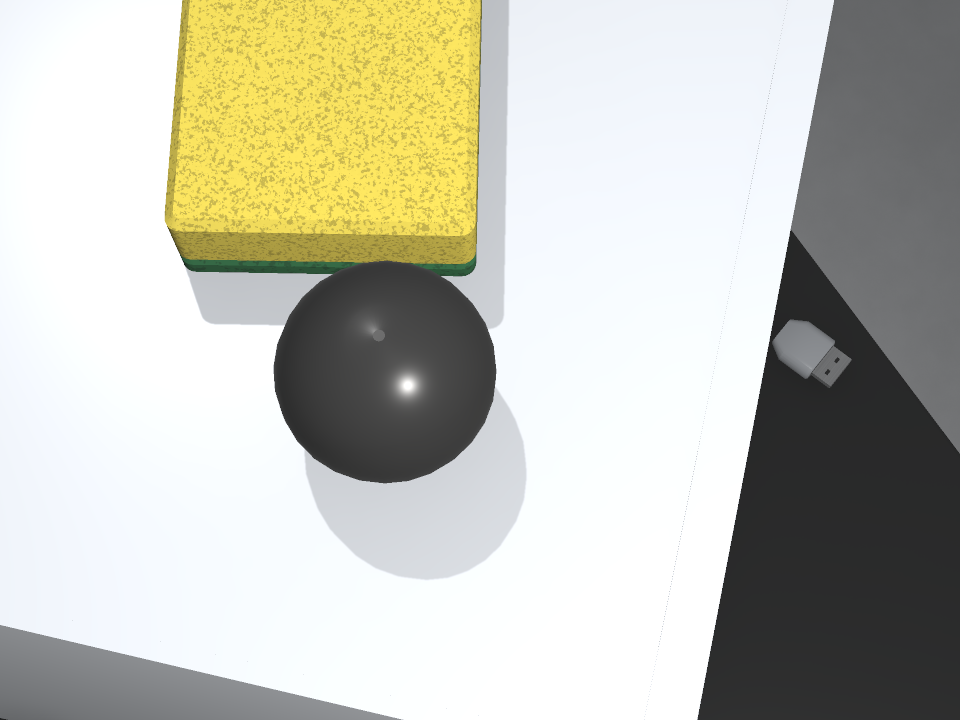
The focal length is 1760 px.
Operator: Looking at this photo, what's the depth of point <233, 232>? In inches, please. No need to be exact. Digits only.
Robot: 14
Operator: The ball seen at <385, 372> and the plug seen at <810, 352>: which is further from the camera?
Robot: plug
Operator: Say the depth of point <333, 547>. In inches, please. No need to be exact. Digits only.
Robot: 14
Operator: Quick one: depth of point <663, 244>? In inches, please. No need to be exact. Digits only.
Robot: 15
